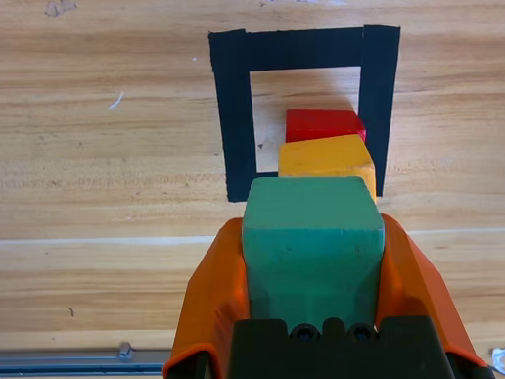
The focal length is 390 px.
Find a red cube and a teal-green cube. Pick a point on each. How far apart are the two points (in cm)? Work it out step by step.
Red cube: at (307, 124), depth ≈ 20.1 cm
Teal-green cube: at (314, 230), depth ≈ 11.2 cm
Difference in the image plane ≈ 5.0 cm
Depth difference = 20.1 - 11.2 = 8.9 cm
Total distance = √(difference in the image plane² + depth difference²) = √(5.0² + 8.9²) = 10.2 cm
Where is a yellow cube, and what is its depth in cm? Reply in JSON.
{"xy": [342, 156], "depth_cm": 17.0}
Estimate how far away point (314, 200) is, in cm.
12.6
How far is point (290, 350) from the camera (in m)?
0.074
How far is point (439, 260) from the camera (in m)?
0.281
